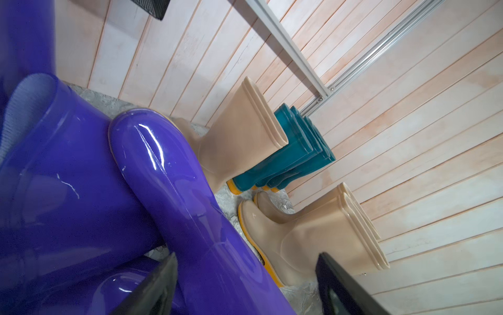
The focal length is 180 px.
Q: If the beige rain boot @ (329, 230) slid straight away from the gripper, which way would it move across this image, right or left?
1. left
2. right
A: 2
Q: Reading the image from its top edge downward, does the dark teal rain boot @ (285, 156) come after the beige rain boot @ (329, 230)?
1. no
2. yes
A: 1
